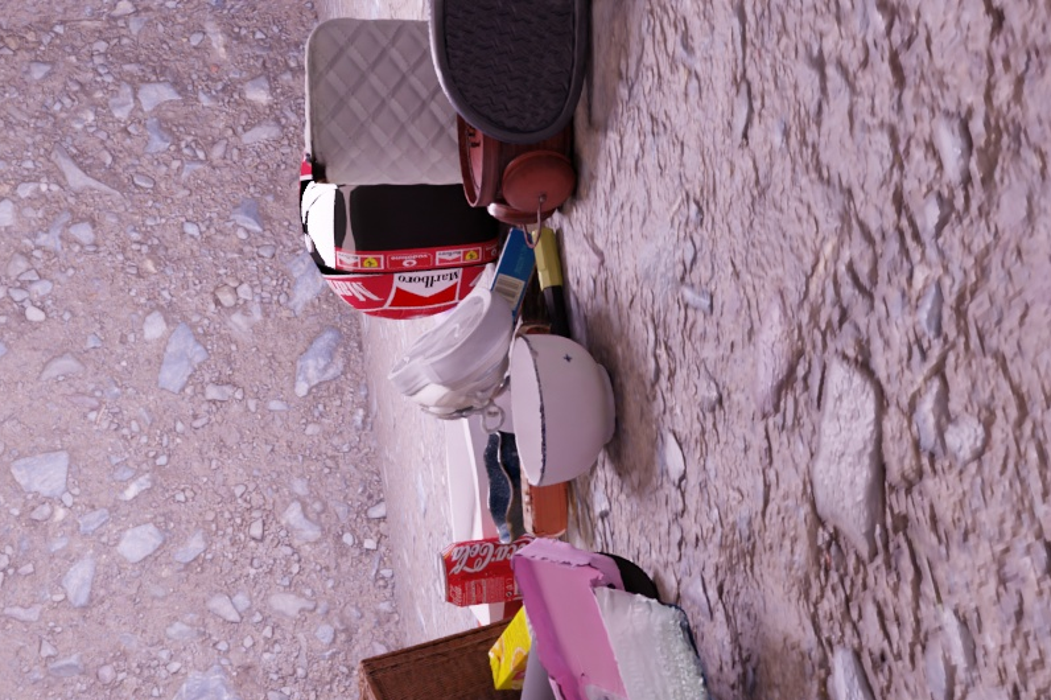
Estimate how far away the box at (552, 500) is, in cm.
104.3
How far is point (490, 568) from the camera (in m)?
1.159
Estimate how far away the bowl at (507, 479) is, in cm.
112.8
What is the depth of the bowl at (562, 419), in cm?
90.5
